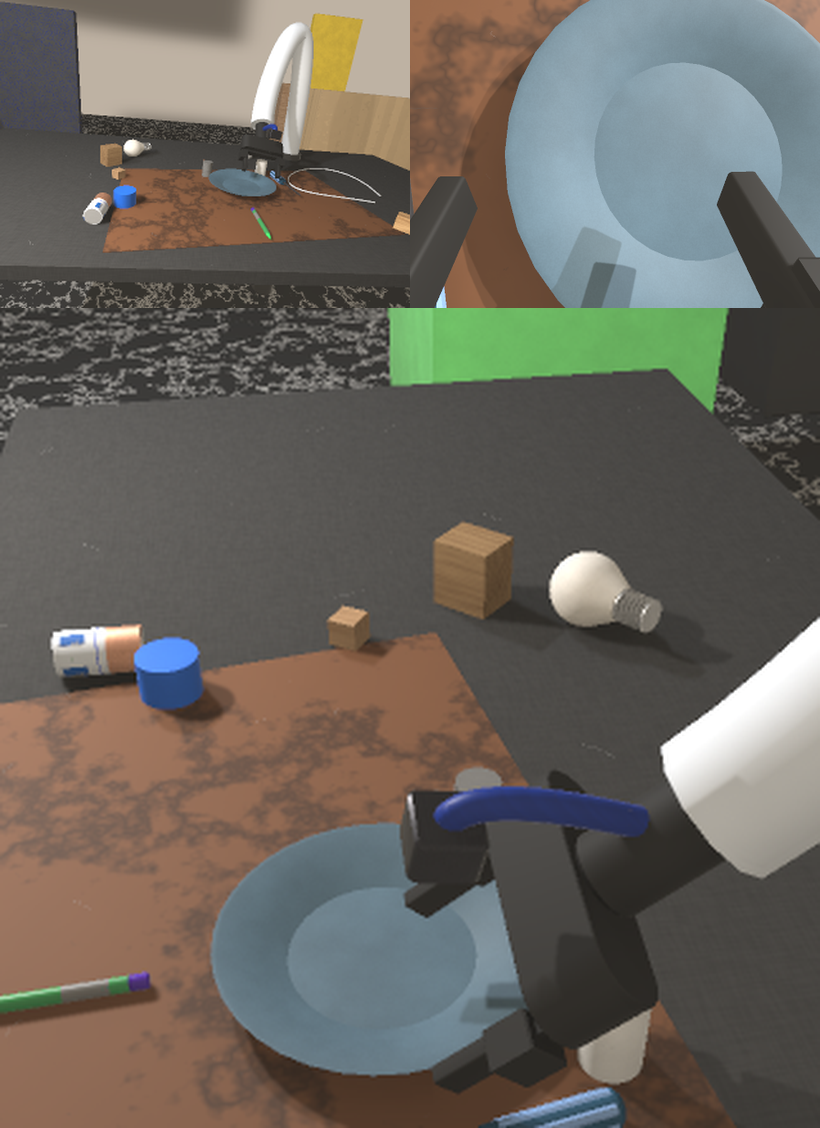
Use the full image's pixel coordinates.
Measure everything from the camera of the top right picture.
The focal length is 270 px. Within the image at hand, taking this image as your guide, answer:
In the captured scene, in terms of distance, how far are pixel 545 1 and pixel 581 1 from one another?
0.019 meters

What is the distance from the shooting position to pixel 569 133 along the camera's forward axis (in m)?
0.121

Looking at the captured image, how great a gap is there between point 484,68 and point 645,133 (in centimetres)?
8.4

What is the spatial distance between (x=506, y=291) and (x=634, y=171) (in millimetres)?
77

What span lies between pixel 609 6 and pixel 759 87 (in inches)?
3.50

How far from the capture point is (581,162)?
0.123m

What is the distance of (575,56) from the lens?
0.401 feet

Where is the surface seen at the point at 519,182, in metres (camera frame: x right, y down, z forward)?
(-0.038, 0.011, 0.105)

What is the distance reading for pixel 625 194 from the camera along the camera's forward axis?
128mm

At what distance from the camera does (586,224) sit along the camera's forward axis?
0.382 ft

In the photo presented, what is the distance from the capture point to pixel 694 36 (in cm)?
14.3

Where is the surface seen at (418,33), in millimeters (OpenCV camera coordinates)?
(-93, -57, 122)

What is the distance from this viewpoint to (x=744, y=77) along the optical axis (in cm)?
15.0

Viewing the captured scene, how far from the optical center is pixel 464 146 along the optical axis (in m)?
0.119

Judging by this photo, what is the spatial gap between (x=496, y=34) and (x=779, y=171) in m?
0.159

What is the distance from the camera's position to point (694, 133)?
141mm

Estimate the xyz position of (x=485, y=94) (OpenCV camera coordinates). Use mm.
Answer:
(-62, -28, 125)
